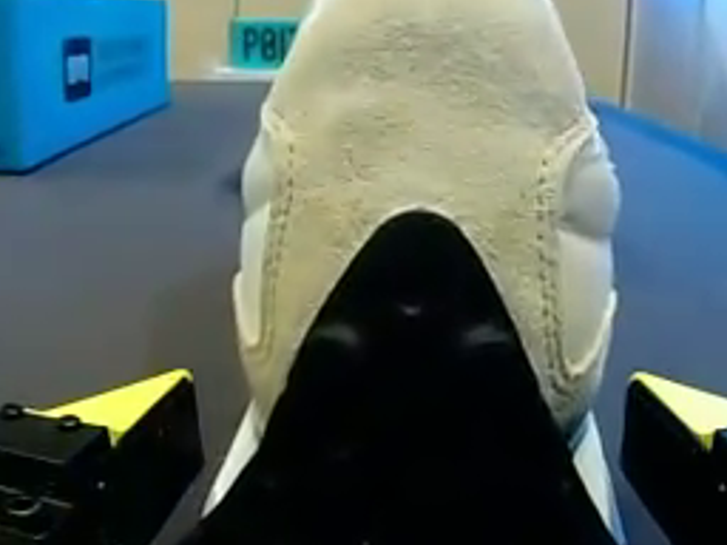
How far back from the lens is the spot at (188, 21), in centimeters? 235.7 cm
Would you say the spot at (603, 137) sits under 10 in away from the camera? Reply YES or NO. NO
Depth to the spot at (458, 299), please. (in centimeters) 7.7 cm
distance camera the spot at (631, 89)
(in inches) 79.4 in
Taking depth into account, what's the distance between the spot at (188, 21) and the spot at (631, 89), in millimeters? 1860 mm
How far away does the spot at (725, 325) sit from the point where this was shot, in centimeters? 21.7 cm
